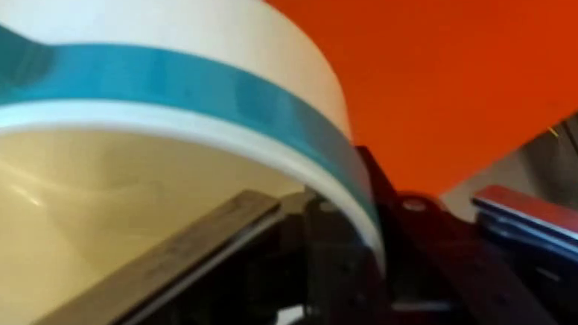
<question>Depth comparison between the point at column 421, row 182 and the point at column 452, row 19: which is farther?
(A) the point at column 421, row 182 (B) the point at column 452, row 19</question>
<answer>(A) the point at column 421, row 182</answer>
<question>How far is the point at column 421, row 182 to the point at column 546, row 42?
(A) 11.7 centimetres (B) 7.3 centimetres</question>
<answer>(A) 11.7 centimetres</answer>
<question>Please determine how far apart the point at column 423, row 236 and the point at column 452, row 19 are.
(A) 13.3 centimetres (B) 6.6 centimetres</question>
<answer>(A) 13.3 centimetres</answer>
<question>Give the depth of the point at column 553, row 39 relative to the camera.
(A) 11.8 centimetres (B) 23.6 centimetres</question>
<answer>(B) 23.6 centimetres</answer>
